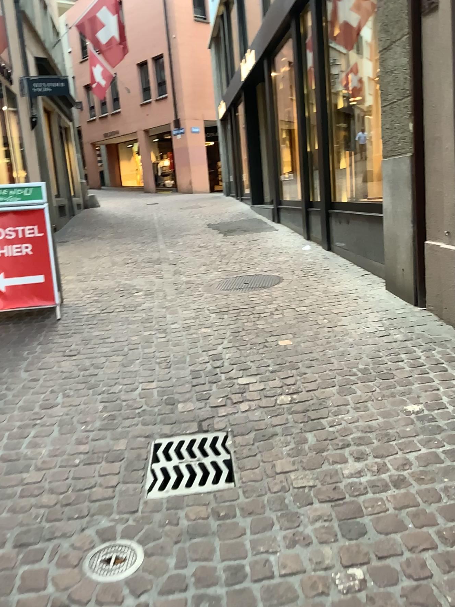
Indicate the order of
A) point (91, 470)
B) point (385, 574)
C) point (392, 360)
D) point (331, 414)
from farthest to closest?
1. point (392, 360)
2. point (331, 414)
3. point (91, 470)
4. point (385, 574)

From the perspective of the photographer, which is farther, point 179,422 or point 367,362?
point 367,362

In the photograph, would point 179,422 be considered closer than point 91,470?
No

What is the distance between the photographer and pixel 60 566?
185 cm

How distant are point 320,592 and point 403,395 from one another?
4.47 ft

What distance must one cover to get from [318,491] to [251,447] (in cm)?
47

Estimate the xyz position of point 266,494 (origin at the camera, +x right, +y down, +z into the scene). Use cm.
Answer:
(15, 74, 216)

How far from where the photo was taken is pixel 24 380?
3500 millimetres

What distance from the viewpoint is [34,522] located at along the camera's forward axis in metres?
2.10

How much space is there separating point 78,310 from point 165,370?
70.3 inches

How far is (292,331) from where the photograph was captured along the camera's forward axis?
3943 millimetres

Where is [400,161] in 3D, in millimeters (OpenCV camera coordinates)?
(1358, -1113, 4278)

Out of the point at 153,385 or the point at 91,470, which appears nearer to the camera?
the point at 91,470

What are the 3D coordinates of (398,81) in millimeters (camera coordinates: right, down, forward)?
(1289, -1677, 4106)

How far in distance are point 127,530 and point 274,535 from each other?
1.75 ft

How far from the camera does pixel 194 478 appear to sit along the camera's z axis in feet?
7.65

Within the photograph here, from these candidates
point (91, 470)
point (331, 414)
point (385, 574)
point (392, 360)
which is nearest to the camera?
point (385, 574)

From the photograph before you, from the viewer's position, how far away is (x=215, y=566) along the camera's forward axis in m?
1.80

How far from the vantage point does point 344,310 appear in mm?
4273

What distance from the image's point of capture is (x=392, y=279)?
4.59m

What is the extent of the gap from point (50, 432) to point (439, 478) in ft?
6.05

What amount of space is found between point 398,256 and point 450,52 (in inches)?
62.5

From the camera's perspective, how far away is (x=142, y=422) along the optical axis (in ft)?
9.41
